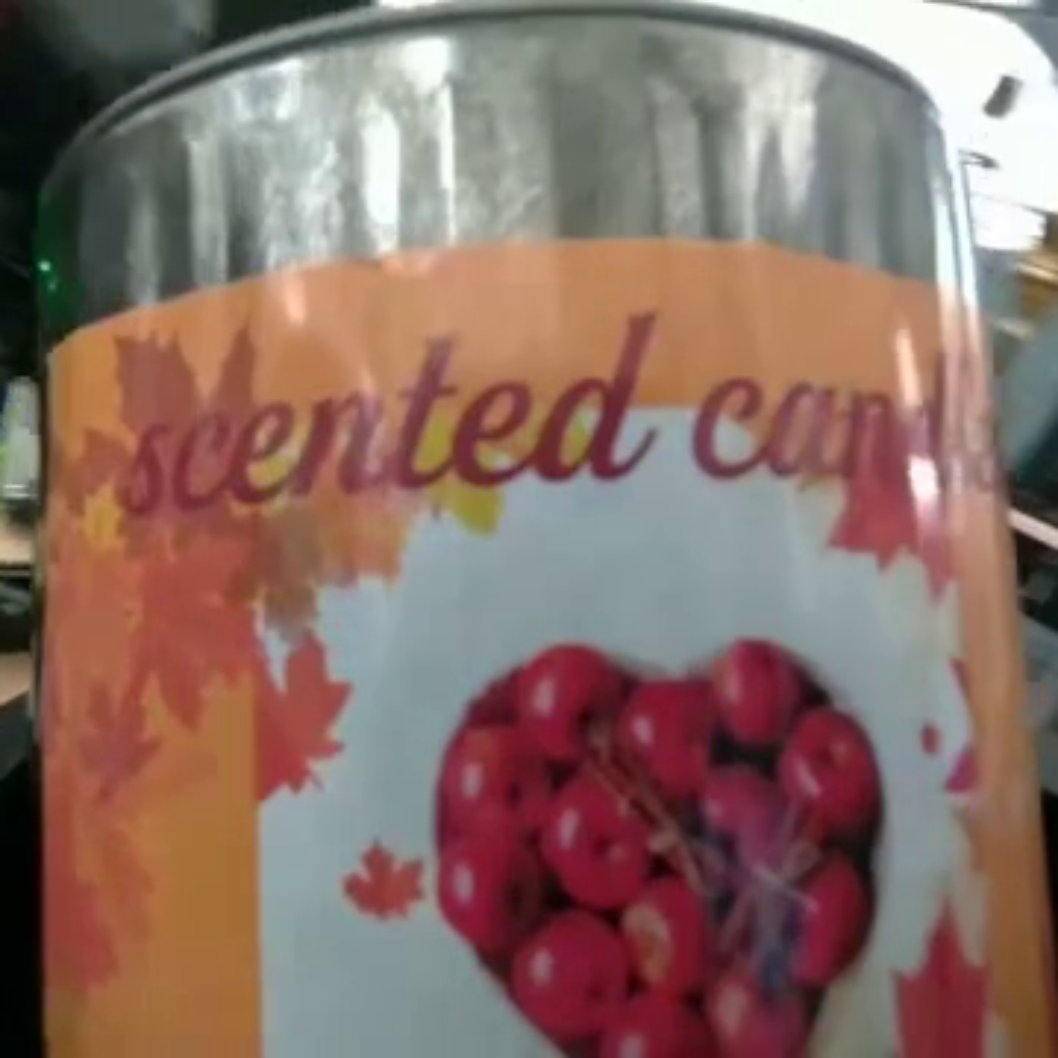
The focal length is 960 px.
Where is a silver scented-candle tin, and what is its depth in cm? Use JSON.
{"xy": [527, 559], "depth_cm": 6.0}
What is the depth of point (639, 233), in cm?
6.2
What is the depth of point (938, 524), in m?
0.067
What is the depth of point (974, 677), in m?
0.067
